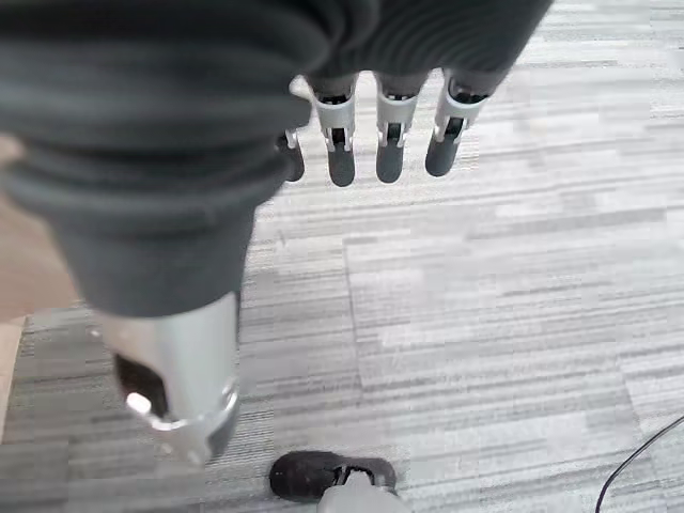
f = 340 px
(1) Tell me how far it is between point x=181, y=398 and point x=335, y=277. [centimeters] Roughly is fine.
Solution: 49 cm
(2) Point x=299, y=457 is how far from point x=187, y=455 (centimeters)? Roughly is fine.
Solution: 43 cm
(3) Is point x=634, y=104 or point x=335, y=277 the nearer one?
Solution: point x=335, y=277
(4) From the camera's point of view, is point x=299, y=457 or point x=187, y=455 farther away?
Solution: point x=299, y=457
(5) Can you tell how far point x=234, y=437 is from the camera (centimeters)? Roughly is fine.
Solution: 49 cm
(6) camera to point x=181, y=398 distance pls
[centimeters] Roughly is fine.
Solution: 8 cm
(7) Give me the depth of point x=115, y=432. [centimeters] Roughly is fine.
Solution: 49 cm
(8) Between point x=634, y=104 and point x=115, y=432, how far is it (centimeters)? Roughly is fine.
Solution: 114 cm
